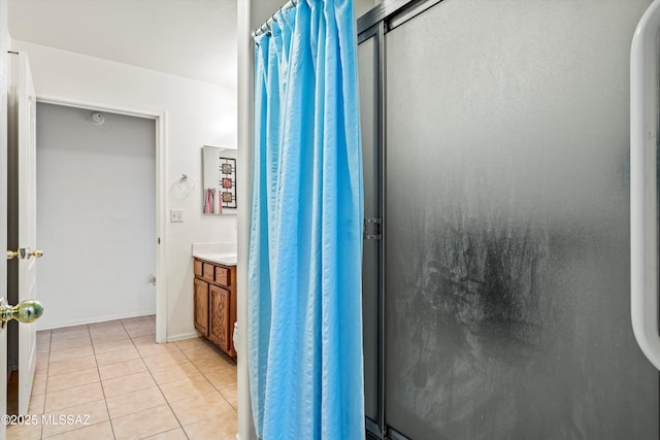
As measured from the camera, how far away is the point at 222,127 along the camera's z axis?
12.1 feet

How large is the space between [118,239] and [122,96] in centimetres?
162

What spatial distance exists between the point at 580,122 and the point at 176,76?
11.3ft

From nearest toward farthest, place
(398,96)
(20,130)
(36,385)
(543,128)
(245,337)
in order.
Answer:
(543,128) → (398,96) → (245,337) → (20,130) → (36,385)

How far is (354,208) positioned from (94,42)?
2.81 meters

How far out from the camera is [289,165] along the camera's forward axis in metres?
1.31

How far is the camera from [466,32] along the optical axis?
103 cm

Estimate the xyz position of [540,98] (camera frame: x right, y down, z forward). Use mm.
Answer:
(489, -282, 862)

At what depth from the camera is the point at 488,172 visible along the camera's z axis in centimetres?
99

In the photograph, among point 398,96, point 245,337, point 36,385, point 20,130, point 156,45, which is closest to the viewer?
point 398,96

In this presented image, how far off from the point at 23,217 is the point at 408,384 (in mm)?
2182

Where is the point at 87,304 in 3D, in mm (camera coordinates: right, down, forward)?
(-2522, 878, 3863)

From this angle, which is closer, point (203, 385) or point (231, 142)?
point (203, 385)

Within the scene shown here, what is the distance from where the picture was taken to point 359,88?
1.40 meters

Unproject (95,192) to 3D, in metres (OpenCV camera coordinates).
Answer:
(-2.46, -0.29, 3.91)

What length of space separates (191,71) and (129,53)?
1.65 feet

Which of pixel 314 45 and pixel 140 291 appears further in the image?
pixel 140 291

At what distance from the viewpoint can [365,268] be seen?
1.38 meters

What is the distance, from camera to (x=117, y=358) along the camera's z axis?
2.92 meters

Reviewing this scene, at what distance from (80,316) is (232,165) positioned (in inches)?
87.2

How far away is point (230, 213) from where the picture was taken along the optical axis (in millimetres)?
3730

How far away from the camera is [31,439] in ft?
6.08

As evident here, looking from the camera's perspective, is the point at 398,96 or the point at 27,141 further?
the point at 27,141
